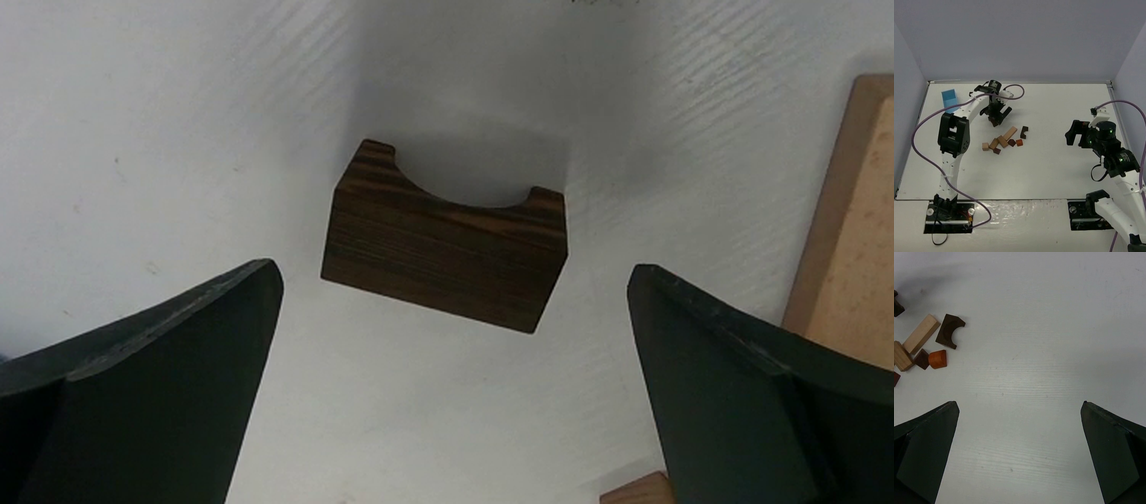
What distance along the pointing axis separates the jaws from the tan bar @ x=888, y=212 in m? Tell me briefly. About 0.013 m, forward only.
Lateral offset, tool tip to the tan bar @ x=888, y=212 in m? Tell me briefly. Roughly 0.111 m to the right for the tan bar @ x=888, y=212.
